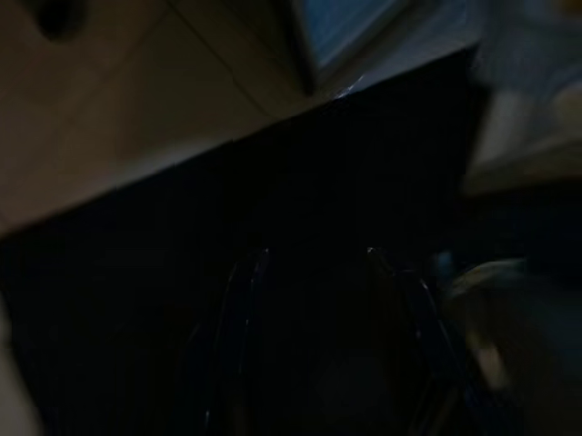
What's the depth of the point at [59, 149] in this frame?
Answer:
Around 0.853 metres
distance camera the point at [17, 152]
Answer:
Around 0.873 metres
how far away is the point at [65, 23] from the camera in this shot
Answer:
Around 0.856 metres
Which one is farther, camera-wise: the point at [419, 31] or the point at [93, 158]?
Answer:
The point at [93, 158]
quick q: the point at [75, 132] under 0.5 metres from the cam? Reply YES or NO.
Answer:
NO
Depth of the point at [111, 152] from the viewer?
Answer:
Around 0.831 metres
